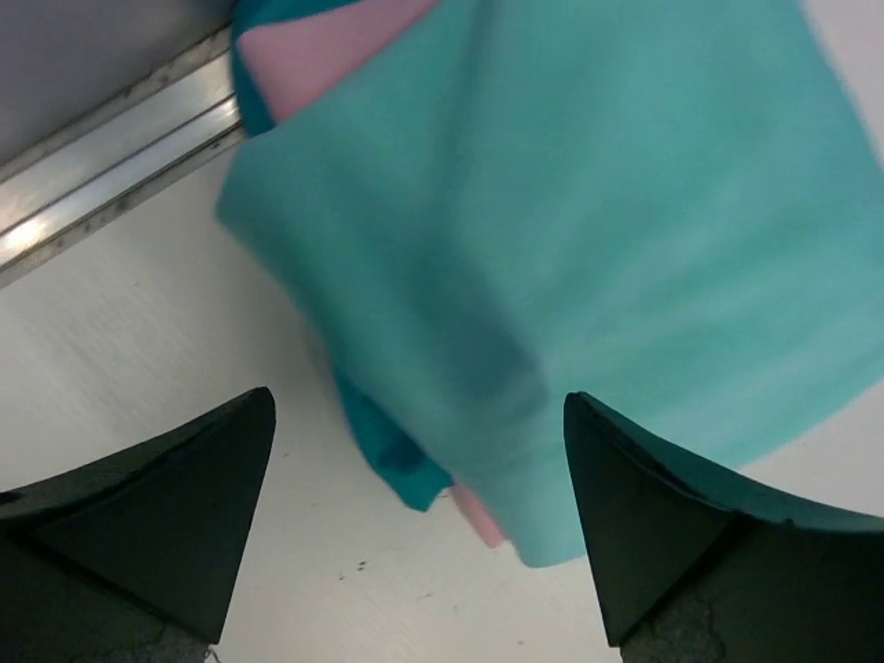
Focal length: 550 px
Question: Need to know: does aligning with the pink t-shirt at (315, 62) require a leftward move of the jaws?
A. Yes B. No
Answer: A

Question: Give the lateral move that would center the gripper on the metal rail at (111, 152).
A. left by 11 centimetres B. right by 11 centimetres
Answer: A

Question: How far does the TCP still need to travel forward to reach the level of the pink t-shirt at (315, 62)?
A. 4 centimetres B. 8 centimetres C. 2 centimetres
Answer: B

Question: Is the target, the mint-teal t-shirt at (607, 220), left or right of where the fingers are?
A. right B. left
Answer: A

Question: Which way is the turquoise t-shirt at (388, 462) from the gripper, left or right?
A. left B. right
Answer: A

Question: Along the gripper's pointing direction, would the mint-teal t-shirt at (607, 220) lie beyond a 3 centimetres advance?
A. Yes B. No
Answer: A

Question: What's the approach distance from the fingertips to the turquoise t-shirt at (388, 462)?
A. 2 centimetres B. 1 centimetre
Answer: A

